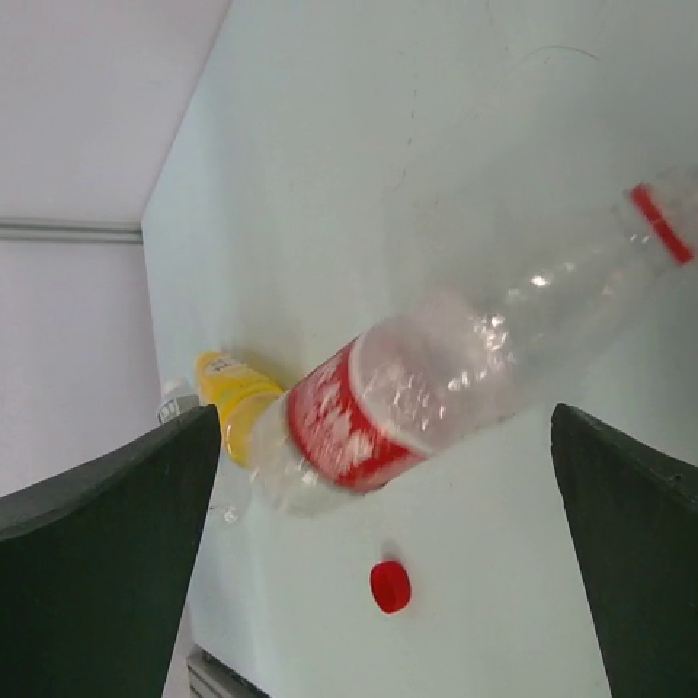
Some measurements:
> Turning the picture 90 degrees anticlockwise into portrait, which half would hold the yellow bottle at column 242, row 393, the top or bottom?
Bottom
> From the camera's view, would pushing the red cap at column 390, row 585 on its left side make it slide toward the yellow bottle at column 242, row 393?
No
